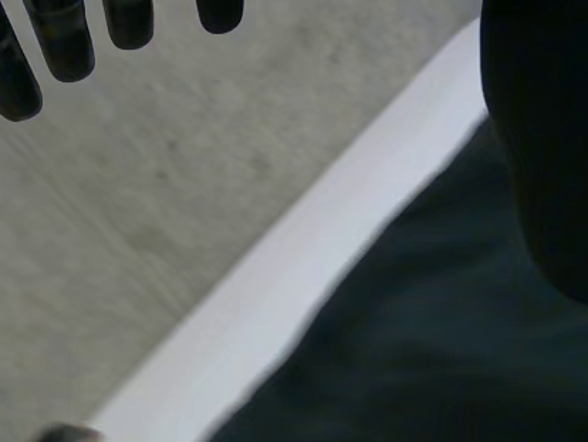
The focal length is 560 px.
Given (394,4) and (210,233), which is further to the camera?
(394,4)

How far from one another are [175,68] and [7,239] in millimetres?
295

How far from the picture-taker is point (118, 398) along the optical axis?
607mm

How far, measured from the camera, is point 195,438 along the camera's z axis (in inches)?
15.47

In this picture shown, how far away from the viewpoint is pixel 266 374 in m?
0.37

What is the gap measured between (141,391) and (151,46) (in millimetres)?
419

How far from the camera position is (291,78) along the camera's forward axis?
30.92 inches

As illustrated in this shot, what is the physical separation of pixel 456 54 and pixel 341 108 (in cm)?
17.1

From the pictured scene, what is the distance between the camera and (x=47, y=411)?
0.59 meters

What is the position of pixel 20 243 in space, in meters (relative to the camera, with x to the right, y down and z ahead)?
(-0.308, 0.025, 0.599)

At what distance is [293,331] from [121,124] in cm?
37.6

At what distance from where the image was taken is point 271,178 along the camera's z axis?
29.75 inches

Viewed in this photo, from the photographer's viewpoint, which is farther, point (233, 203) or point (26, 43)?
point (233, 203)

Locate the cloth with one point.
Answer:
(459, 425)

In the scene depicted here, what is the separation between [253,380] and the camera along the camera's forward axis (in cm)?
40.6

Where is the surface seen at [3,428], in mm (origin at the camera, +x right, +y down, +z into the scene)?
(-319, 228, 572)

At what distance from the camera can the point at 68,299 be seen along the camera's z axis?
618 mm

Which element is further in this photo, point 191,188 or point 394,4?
point 394,4
